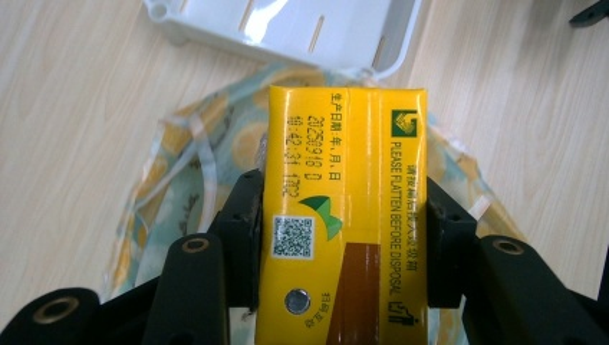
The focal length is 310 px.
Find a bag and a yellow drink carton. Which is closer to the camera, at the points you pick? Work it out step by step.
Bag: pixel (180, 173), depth ≈ 19.5 cm
Yellow drink carton: pixel (345, 216), depth ≈ 7.9 cm
Depths: 7.9 < 19.5
Closer: yellow drink carton
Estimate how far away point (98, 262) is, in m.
0.243
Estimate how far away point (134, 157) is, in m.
0.253
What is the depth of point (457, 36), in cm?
27.0
